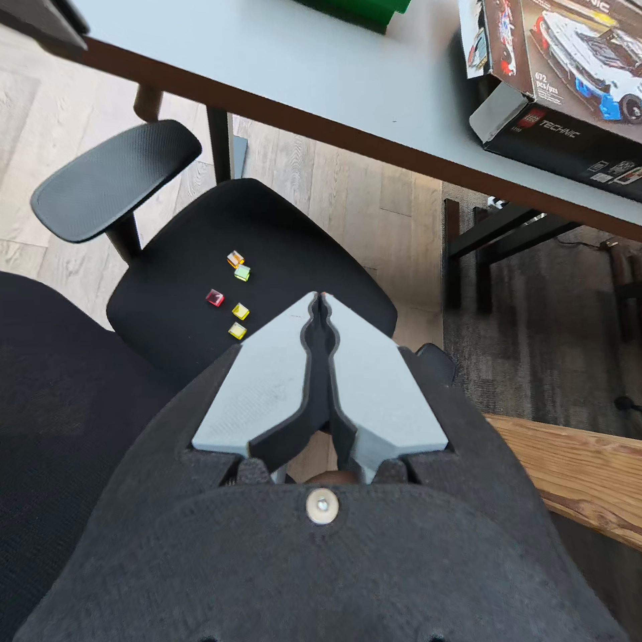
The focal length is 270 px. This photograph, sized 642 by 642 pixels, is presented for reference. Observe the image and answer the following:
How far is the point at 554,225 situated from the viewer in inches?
39.94

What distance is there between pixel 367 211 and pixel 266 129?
1.823ft

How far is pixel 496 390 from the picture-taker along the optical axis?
1.25 m

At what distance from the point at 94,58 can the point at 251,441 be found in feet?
1.32

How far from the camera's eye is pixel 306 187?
1.16 metres

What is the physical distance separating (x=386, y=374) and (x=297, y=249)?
0.55 m

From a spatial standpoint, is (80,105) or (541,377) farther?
(541,377)

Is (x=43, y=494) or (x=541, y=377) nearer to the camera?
(x=43, y=494)

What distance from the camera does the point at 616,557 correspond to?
126.9cm

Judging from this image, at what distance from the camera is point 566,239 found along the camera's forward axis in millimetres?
1583

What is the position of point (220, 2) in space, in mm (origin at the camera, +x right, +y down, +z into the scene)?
(-110, -348, 294)

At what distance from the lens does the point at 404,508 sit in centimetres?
4.9

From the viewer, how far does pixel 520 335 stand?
1349mm

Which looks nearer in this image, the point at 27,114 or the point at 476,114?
the point at 476,114

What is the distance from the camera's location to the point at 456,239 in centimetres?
125.5

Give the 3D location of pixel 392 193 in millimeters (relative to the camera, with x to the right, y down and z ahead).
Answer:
(340, -607, 1278)

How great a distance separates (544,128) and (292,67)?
1.029 ft

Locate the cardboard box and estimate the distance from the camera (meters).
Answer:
(569, 104), 0.318 meters
